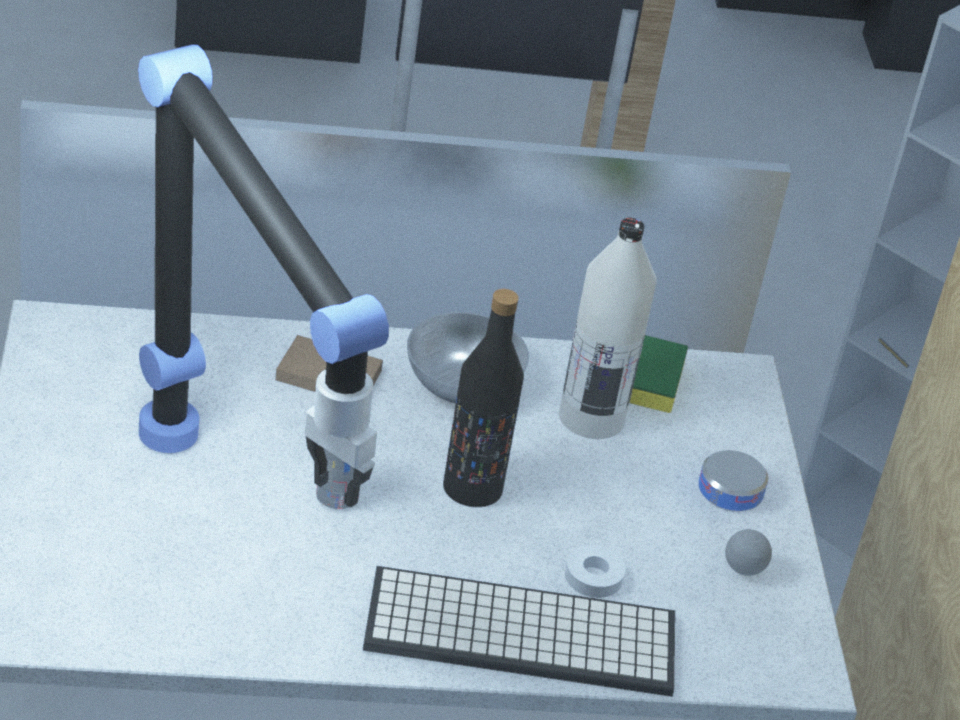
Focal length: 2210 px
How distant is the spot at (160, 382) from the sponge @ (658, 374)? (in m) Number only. 0.68
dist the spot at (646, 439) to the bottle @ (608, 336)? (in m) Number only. 0.19
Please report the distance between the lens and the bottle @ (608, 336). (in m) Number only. 2.76
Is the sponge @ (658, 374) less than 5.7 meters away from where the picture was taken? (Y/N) Y.
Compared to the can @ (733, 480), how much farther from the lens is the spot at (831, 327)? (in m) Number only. 1.84
